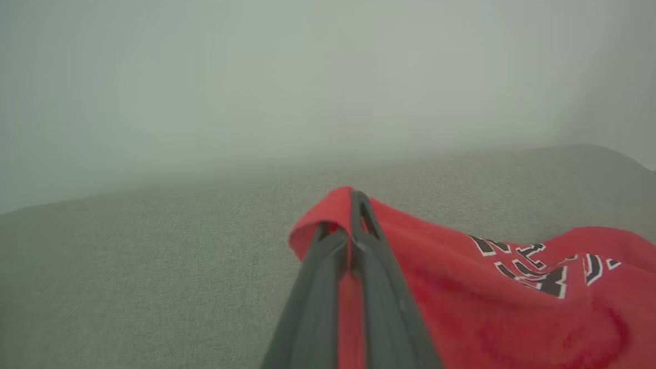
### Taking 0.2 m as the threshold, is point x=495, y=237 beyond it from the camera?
Yes

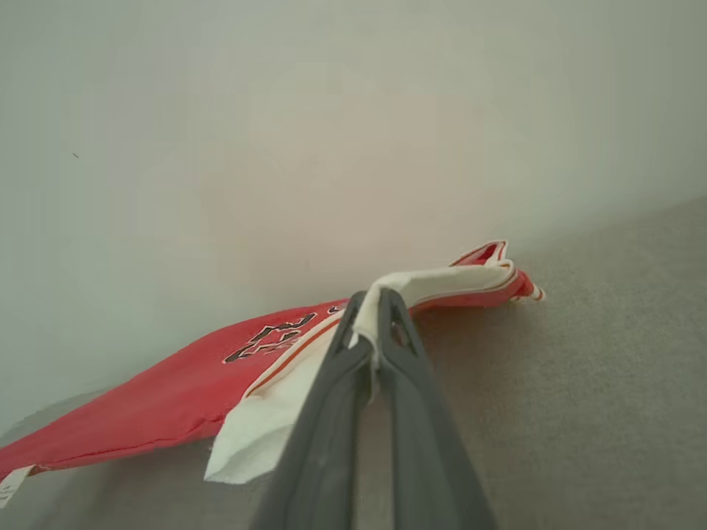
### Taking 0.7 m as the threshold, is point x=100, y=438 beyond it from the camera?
No

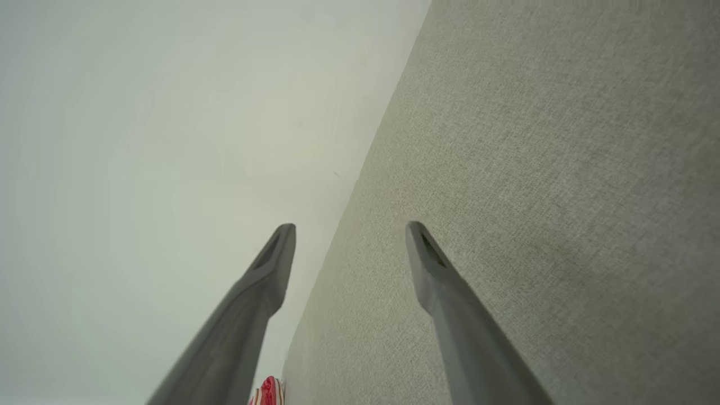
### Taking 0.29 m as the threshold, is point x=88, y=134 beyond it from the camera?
Yes

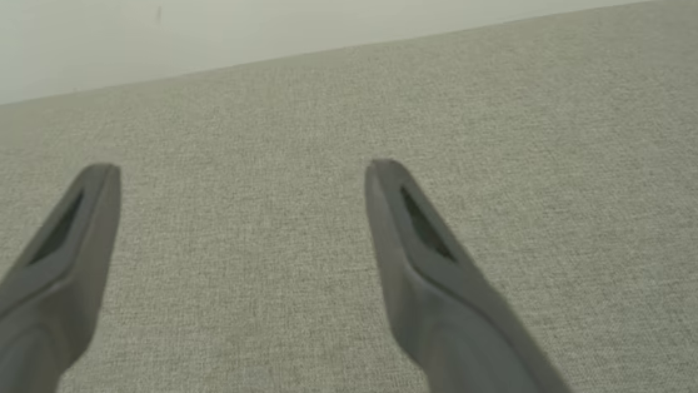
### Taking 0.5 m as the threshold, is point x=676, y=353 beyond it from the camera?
No

